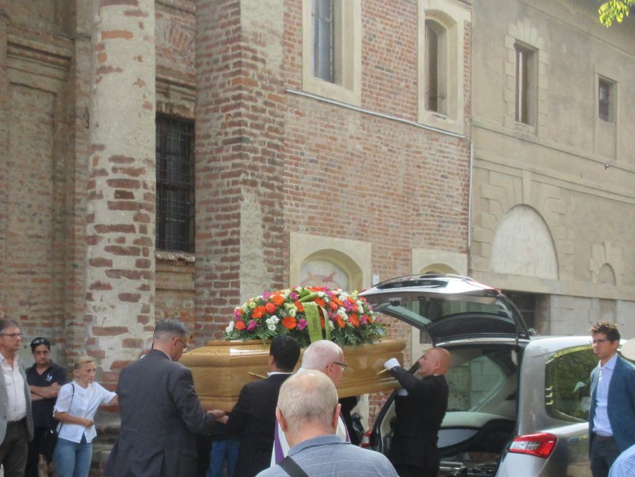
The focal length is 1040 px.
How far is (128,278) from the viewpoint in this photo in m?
10.2

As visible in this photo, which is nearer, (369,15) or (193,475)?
(193,475)

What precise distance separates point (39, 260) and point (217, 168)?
240cm

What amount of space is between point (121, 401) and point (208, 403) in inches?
34.7

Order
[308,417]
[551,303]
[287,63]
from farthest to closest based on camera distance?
1. [551,303]
2. [287,63]
3. [308,417]

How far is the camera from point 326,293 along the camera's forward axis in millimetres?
7573

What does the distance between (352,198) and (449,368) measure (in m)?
7.26

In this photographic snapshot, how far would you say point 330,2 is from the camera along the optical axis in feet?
53.8

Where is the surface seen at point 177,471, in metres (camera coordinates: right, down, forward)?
(-0.86, 1.44, 6.28)

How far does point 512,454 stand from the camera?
7855mm

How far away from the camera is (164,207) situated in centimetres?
1382

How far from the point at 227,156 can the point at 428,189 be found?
6.31 m

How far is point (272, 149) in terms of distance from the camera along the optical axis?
12354mm

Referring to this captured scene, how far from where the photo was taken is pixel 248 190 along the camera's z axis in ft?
39.5

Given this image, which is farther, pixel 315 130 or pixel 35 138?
pixel 315 130

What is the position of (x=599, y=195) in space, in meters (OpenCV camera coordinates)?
(5.91, -0.87, 22.55)

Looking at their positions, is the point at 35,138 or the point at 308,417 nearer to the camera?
the point at 308,417

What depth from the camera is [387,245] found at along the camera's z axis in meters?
16.6

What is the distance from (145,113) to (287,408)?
7.65 m

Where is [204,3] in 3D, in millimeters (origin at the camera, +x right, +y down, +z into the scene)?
(-1331, -2727, 12329)

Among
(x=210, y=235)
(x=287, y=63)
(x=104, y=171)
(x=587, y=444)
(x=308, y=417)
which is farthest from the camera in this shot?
(x=287, y=63)

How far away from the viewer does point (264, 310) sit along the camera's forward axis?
738 cm

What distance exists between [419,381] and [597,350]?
1724 mm
